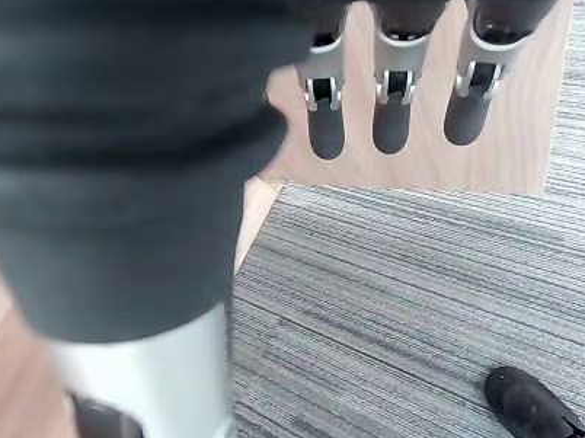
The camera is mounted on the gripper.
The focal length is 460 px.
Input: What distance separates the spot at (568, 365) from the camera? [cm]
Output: 52.8 cm
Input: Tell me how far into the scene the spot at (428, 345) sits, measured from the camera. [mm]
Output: 597 mm
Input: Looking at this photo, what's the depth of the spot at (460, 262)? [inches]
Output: 25.3 in
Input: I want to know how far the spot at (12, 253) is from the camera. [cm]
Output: 6.1 cm
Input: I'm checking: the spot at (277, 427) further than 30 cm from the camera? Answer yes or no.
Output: Yes
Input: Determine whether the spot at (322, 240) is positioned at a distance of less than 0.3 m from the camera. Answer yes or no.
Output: No
